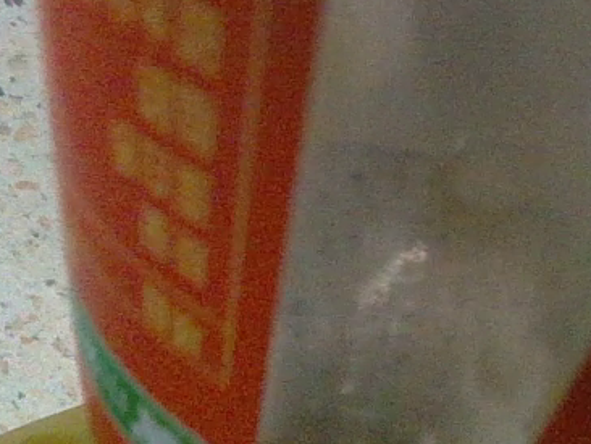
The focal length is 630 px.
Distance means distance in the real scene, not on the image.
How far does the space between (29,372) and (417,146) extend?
0.282ft

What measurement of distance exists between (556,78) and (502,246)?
25 millimetres

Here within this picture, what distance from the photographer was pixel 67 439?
0.250 ft

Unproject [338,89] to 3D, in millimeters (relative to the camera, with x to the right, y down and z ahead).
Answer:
(6, -17, 82)

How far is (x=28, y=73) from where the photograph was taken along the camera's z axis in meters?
0.093

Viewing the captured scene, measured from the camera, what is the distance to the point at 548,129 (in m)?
0.078

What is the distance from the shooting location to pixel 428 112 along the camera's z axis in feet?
0.264

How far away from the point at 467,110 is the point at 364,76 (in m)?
0.014

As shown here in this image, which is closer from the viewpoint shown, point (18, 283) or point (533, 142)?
point (533, 142)

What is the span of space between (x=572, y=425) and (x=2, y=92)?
89 mm

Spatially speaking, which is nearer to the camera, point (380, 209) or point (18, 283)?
point (380, 209)

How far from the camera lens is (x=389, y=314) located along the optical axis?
0.322 ft

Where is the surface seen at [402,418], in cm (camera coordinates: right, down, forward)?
(1.8, 3.3, 10.9)

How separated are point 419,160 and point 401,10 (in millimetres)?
20

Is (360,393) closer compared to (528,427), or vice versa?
(528,427)

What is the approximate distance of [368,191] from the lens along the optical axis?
89 mm

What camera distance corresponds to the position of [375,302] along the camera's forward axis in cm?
9.8

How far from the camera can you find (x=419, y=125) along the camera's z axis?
82 mm

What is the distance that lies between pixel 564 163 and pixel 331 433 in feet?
0.205

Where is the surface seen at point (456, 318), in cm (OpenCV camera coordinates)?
(2.5, 1.5, 9.6)

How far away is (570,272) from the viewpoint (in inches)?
3.41
